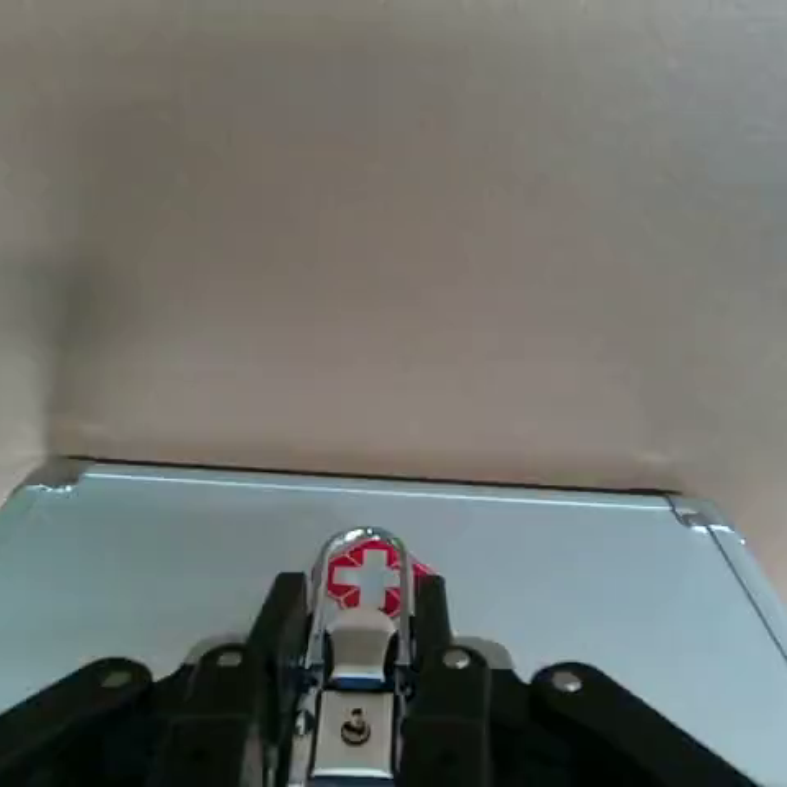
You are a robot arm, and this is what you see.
How far are you from the red cross @ x=363, y=579? Measure from the fingertips.
~22 millimeters.

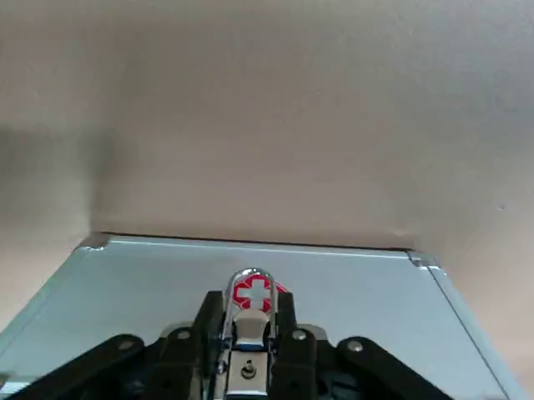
How far are you from the chrome latch @ x=252, y=287? Measure from the fingertips.
~26 millimeters.

